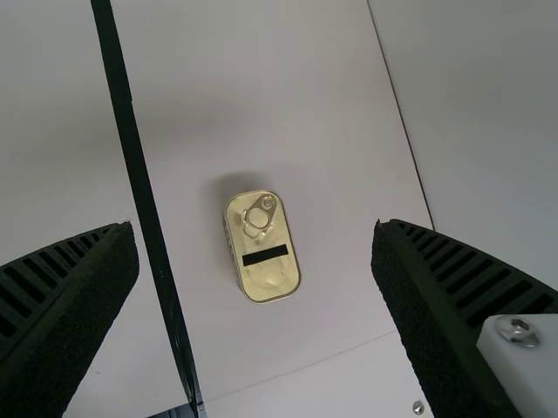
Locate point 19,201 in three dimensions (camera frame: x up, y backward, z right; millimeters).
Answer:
(6, -313, -240)

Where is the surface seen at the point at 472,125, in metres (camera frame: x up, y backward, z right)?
(0.082, -0.336, 0.191)

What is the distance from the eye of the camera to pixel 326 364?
14.18 inches

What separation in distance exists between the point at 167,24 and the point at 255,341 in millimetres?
349

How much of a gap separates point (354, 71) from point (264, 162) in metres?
0.163

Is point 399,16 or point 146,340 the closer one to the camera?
point 146,340

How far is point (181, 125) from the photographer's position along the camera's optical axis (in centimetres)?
35.7

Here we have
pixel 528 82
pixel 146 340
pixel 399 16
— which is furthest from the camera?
pixel 399 16

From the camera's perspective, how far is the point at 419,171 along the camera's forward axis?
1.366ft

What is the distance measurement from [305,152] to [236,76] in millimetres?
114

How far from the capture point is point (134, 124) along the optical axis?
0.346 meters

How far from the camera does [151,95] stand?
0.354m

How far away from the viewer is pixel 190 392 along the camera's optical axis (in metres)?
0.326

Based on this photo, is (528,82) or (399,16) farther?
(399,16)

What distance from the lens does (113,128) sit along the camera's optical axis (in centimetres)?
34.1

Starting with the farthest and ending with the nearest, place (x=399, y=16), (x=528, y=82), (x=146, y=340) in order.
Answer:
(x=399, y=16)
(x=146, y=340)
(x=528, y=82)

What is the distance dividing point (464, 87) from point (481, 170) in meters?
0.084

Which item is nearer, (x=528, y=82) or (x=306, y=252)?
(x=528, y=82)

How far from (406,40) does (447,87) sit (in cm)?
8.2

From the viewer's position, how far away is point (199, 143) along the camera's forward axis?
1.178ft

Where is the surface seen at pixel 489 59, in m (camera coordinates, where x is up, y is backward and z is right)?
(0.134, -0.305, 0.189)

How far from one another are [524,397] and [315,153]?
34.8cm

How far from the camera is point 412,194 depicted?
0.412m
